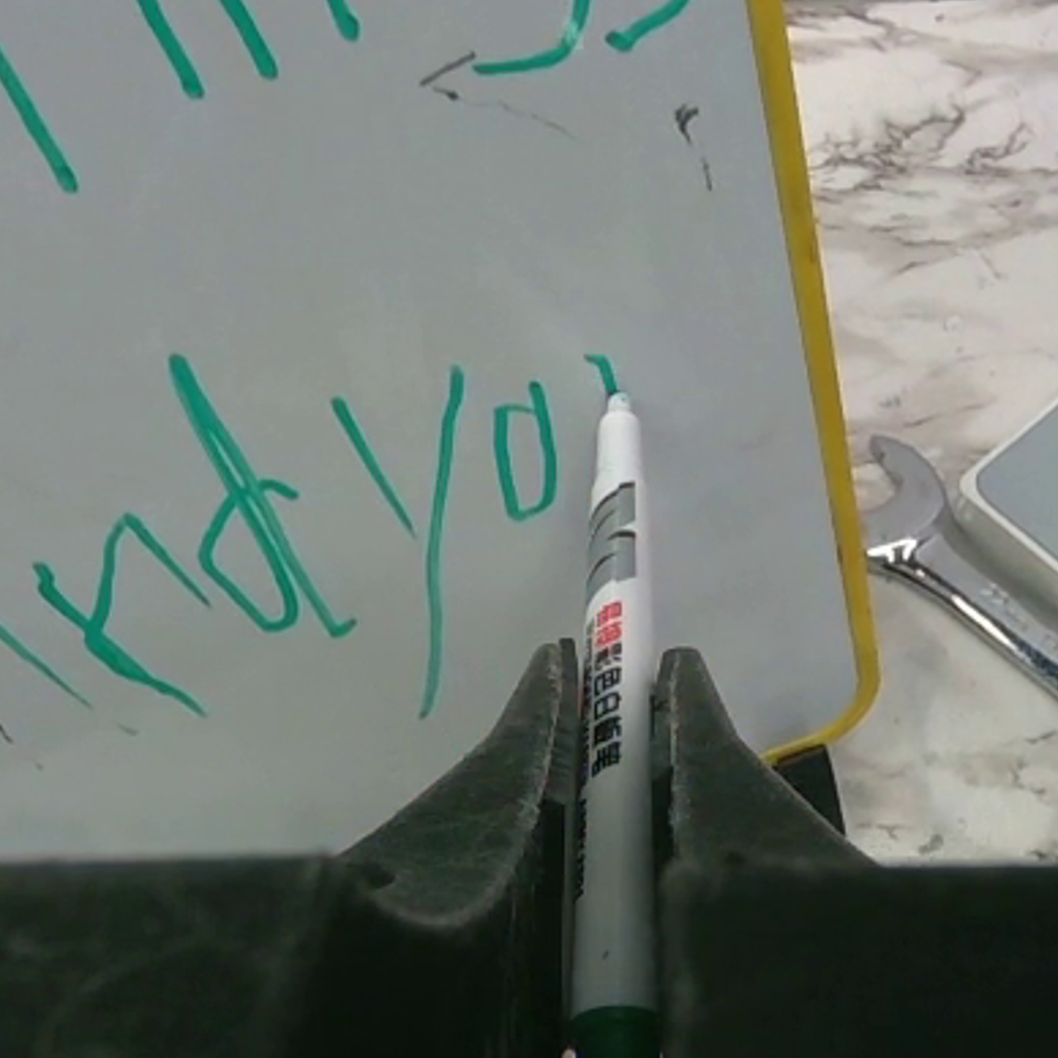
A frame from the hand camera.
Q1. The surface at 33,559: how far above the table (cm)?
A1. about 13.5 cm

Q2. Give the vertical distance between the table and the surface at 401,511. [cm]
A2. about 12.3 cm

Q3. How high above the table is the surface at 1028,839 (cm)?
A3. about 0.0 cm

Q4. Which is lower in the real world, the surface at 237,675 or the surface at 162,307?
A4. the surface at 237,675

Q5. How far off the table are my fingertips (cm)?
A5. about 15.7 cm

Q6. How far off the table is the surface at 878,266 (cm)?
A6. about 0.0 cm

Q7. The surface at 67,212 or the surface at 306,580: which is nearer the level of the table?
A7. the surface at 306,580

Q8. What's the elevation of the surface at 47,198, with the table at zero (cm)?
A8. about 19.2 cm

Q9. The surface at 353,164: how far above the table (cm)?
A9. about 18.3 cm

